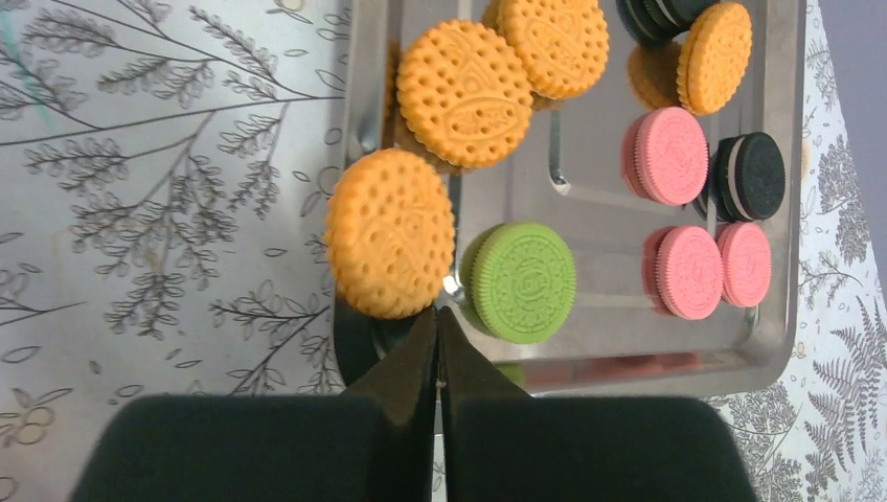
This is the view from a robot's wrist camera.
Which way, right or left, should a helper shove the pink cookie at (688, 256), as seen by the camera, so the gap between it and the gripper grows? right
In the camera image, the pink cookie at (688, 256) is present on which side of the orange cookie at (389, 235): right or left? right
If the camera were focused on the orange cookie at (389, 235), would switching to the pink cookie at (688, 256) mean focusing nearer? no
